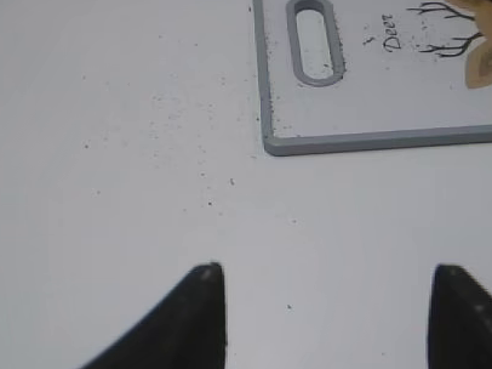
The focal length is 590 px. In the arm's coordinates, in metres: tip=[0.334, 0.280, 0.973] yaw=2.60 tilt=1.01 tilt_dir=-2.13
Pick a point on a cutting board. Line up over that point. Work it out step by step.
Cutting board: pixel (406, 62)
Where the gripper would land: below the image
Offset right in the image ≈ 0.071 m
Offset up in the image ≈ 0.294 m
Image right, in the arm's axes = (cos(yaw), sin(yaw)) = (cos(2.60), sin(2.60)) = (-0.857, 0.516)
Image up, in the arm's axes = (-sin(yaw), cos(yaw)) = (-0.516, -0.857)
Move = offset right × image right + offset up × image up = 0.071 × (-0.857, 0.516) + 0.294 × (-0.516, -0.857) = (-0.213, -0.215) m
New position = tip + move = (0.334, 0.280) + (-0.213, -0.215) = (0.121, 0.065) m
Length of the move = √((-0.213)² + (-0.215)²) = 0.303 m
Lined up already (within 0.02 m)? 0.303 ≥ 0.02, so no
